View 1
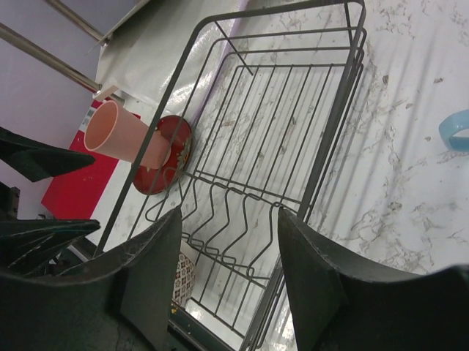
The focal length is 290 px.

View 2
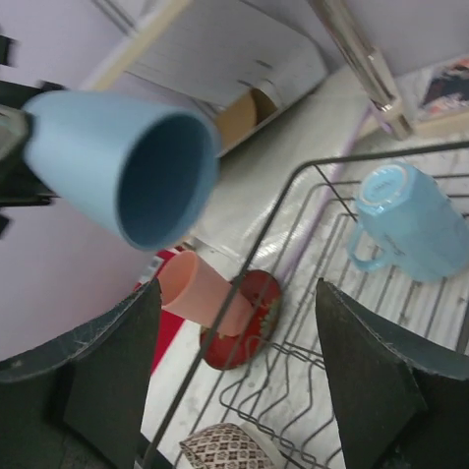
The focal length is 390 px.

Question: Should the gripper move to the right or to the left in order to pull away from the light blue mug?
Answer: left

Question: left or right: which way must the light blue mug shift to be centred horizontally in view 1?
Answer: left

